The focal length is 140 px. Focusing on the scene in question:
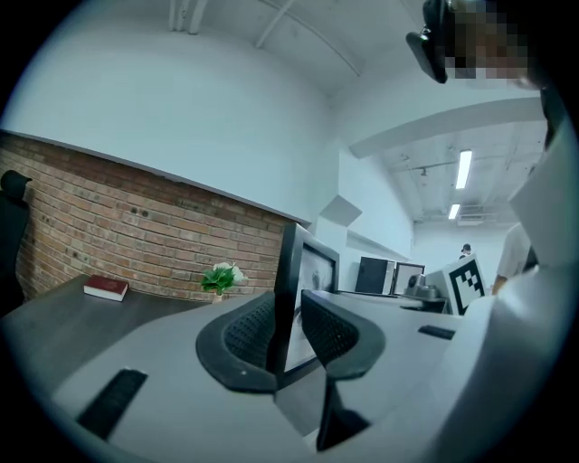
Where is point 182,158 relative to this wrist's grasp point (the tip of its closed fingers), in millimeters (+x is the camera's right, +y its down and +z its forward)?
(-548, -407, 439)

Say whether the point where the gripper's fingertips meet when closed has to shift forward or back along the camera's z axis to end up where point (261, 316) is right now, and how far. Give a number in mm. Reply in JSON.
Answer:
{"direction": "back", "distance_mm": 27}

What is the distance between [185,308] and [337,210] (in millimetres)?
1187

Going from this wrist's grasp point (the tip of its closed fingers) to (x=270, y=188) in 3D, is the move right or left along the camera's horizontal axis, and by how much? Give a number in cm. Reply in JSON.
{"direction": "left", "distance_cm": 12.3}

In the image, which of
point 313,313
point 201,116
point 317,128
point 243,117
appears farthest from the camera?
point 317,128

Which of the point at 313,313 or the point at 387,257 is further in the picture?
the point at 387,257

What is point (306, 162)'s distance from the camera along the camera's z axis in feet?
3.377

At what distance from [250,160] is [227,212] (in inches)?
13.83

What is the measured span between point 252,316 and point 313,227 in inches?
38.30

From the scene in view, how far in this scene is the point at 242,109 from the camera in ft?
2.354

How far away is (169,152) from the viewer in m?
0.507

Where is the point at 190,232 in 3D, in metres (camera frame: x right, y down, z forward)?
(-0.566, 0.031, 0.692)

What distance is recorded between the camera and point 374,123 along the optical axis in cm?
83.2

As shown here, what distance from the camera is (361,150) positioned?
3.371ft

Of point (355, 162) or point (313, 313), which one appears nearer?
point (313, 313)

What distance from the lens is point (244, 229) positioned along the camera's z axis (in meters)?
0.886

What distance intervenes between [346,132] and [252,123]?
84.9 cm

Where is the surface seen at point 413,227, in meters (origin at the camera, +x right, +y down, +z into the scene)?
(4.351, -0.007, 3.722)

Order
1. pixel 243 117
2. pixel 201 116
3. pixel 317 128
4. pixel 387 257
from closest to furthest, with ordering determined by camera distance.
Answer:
1. pixel 201 116
2. pixel 243 117
3. pixel 317 128
4. pixel 387 257

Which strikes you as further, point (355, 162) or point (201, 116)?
point (355, 162)

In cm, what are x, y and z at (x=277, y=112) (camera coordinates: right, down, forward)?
(-8.3, -89.6, 87.0)

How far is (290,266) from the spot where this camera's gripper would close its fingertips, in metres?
0.022

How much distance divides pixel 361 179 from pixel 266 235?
97.3cm

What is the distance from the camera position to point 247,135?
2.454 ft

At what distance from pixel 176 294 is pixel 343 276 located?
1.549 meters

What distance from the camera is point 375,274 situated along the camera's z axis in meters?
1.410

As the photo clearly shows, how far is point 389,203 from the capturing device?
219.7 centimetres
